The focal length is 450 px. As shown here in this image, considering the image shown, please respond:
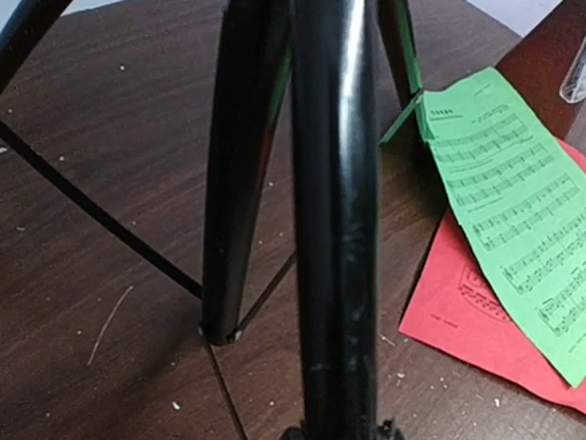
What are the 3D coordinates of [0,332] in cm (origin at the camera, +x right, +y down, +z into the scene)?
(-17.2, 6.5, 22.1)

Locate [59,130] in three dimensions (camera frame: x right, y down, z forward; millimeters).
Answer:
(-188, -70, 324)

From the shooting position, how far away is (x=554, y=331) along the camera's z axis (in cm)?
28.6

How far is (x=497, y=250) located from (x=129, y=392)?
277 mm

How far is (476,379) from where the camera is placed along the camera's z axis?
259 mm

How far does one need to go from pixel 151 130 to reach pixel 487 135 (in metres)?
0.311

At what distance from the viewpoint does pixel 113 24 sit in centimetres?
43.1

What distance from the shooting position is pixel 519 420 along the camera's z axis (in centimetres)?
24.3

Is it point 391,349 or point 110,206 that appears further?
point 110,206

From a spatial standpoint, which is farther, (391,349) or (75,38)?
(75,38)

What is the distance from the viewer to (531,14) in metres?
0.662

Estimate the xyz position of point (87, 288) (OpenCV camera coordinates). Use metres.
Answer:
(-0.125, 0.041, 0.252)

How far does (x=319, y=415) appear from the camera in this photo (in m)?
0.070

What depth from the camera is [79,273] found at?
0.840ft

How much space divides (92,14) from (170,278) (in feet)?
1.155

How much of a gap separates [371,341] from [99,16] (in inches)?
19.64

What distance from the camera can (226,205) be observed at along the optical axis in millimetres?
148

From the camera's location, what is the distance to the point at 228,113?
0.122 metres

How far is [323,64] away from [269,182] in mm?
272

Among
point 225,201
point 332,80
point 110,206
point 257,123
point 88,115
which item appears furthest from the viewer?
point 88,115

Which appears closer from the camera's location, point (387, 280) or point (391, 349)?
point (391, 349)

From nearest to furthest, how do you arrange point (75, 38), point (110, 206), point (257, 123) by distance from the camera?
point (257, 123), point (110, 206), point (75, 38)

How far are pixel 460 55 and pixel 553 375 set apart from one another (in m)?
0.426
